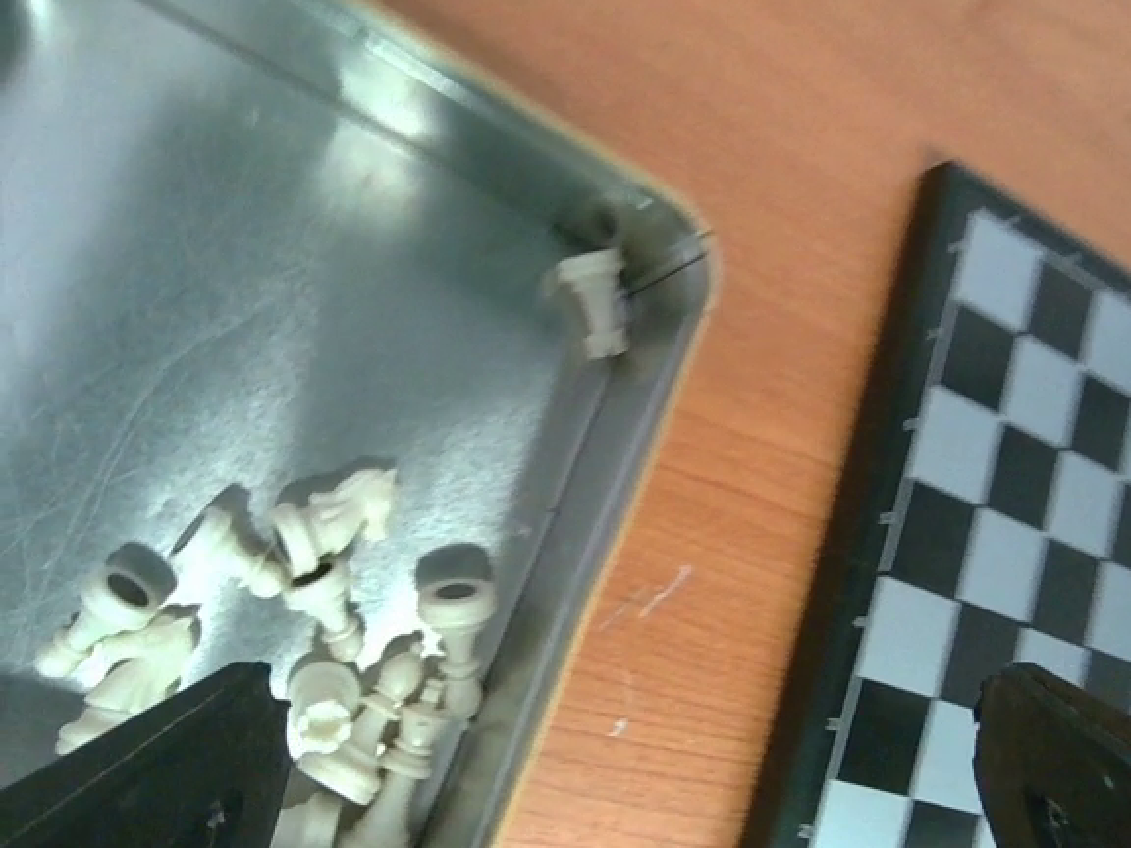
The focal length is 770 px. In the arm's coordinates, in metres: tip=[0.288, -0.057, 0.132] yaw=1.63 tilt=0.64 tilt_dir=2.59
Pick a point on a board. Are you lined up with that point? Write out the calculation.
Board: at (1045, 505)
Going straight down, the gripper lands at: (473, 608)
Offset right in the picture ~ 0.202 m
Offset up in the picture ~ 0.022 m
Picture right, in the arm's axes = (cos(yaw), sin(yaw)) = (cos(1.63), sin(1.63)) = (-0.059, 0.998)
Picture up, in the arm's axes = (-sin(yaw), cos(yaw)) = (-0.998, -0.059)
Move = offset right * picture right + offset up * picture up = 0.202 * (-0.059, 0.998) + 0.022 * (-0.998, -0.059) = (-0.034, 0.200) m
Goal = tip + move = (0.288, -0.057) + (-0.034, 0.200) = (0.254, 0.143) m
Length of the move = sqrt((-0.034)**2 + 0.200**2) = 0.203 m
Lined up (within 0.02 m)? 0.203 >= 0.02, so no
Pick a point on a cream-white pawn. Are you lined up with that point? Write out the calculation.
Cream-white pawn: at (346, 770)
Going straight down, the gripper lands at: (473, 608)
Offset right in the picture ~ -0.028 m
Offset up in the picture ~ -0.035 m
Picture right, in the arm's axes = (cos(yaw), sin(yaw)) = (cos(1.63), sin(1.63)) = (-0.059, 0.998)
Picture up, in the arm's axes = (-sin(yaw), cos(yaw)) = (-0.998, -0.059)
Move = offset right * picture right + offset up * picture up = -0.028 * (-0.059, 0.998) + (-0.035) * (-0.998, -0.059) = (0.037, -0.026) m
Goal = tip + move = (0.288, -0.057) + (0.037, -0.026) = (0.325, -0.083) m
Length of the move = sqrt(0.037**2 + (-0.026)**2) = 0.045 m
Lined up (within 0.02 m)? 0.045 >= 0.02, so no
